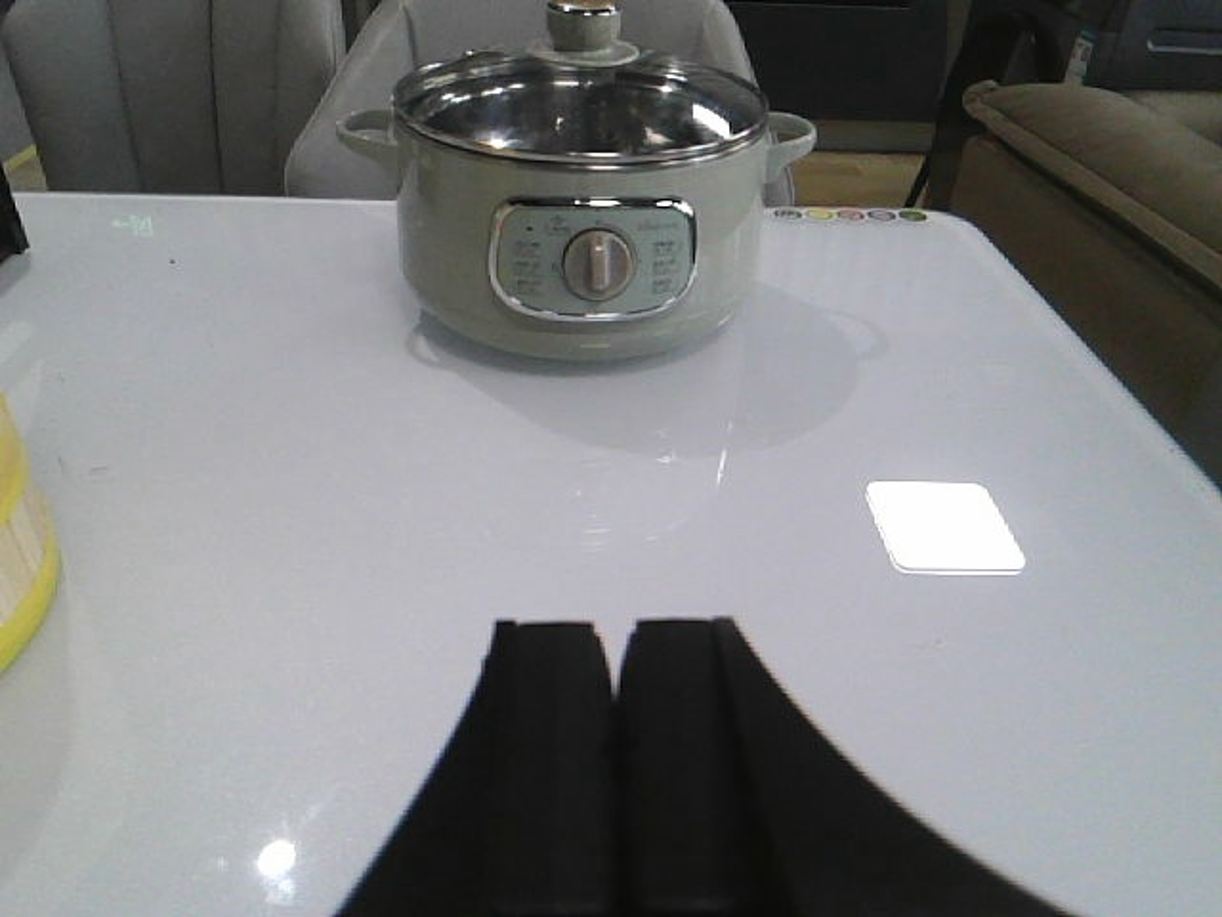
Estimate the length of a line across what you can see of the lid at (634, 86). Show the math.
True size ≈ 22.4 cm
Opposite edges: (423, 67), (761, 98)
Apparent size = √((761 - 423)² + (98 - 67)²) = 339 px
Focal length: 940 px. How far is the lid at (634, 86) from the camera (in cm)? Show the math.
Distance = focal length × true size / apparent size = 940 × 22.4 / 339 = 62.1 cm
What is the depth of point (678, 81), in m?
0.598
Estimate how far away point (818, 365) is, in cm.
62.4
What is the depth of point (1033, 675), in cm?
40.6
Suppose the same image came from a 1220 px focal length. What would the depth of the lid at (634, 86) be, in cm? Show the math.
Distance = focal length × true size / apparent size = 1220 × 22.4 / 339 = 80.6 cm
